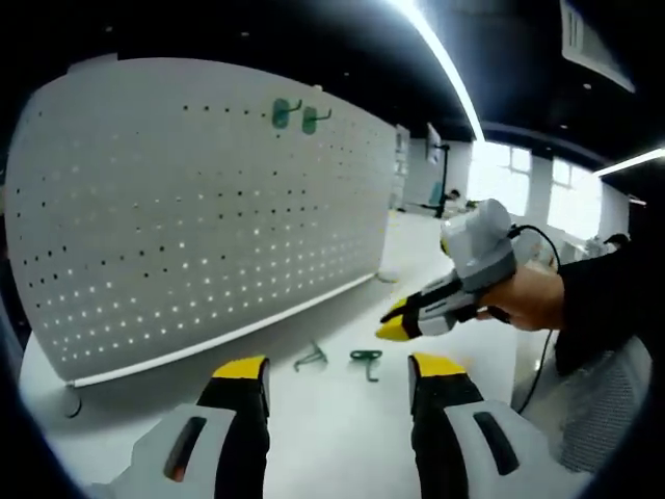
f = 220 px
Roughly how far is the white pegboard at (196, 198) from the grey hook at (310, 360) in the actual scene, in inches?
9.7
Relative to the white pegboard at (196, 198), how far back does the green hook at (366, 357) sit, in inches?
2.7
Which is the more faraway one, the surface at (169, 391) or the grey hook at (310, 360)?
grey hook at (310, 360)
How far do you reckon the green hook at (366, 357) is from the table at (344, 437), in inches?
4.8
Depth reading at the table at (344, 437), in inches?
6.5
